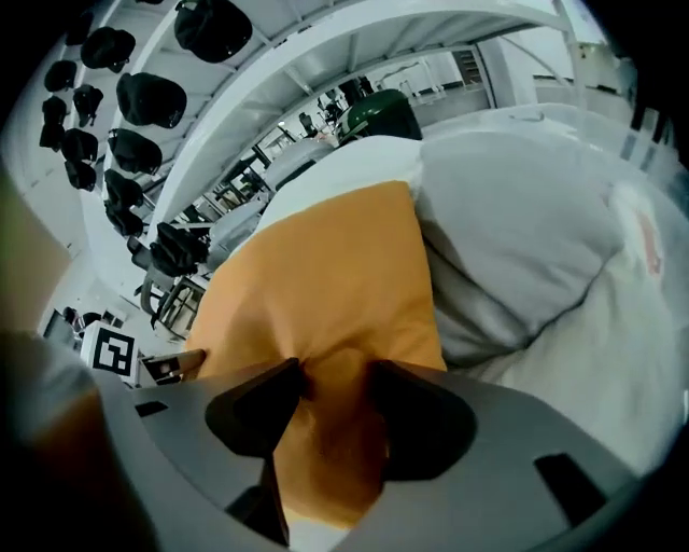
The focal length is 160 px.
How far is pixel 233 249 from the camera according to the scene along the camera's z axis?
35.87 inches

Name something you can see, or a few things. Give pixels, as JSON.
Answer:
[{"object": "grey pillow", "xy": [506, 249]}, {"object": "orange pillow", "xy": [324, 292]}]

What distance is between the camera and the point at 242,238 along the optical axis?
0.901 metres

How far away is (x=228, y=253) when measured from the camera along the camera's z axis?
0.928m

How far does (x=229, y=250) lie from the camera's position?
908 mm

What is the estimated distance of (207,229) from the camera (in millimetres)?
907

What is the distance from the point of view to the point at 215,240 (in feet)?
2.706
